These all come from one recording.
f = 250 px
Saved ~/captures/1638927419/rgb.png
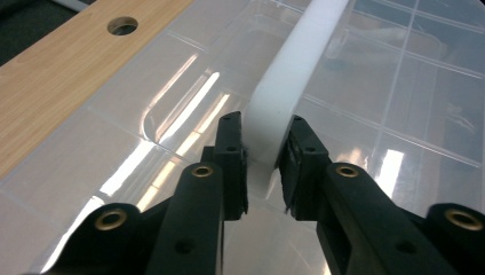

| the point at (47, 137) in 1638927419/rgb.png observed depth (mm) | 304 |
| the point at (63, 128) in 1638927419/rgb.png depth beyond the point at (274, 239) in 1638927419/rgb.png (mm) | 50 |
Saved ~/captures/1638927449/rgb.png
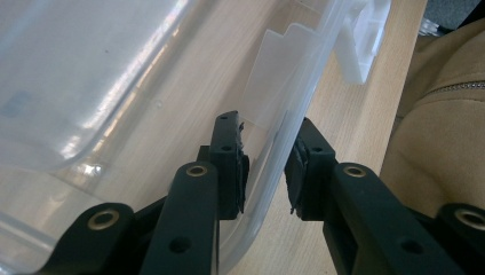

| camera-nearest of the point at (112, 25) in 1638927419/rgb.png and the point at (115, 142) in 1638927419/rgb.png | point at (115, 142) in 1638927419/rgb.png |
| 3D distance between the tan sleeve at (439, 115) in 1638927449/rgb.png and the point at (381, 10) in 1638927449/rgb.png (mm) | 84 |
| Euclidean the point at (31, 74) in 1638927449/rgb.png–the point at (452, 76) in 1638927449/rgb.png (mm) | 303 |
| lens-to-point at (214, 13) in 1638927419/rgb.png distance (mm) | 439 |
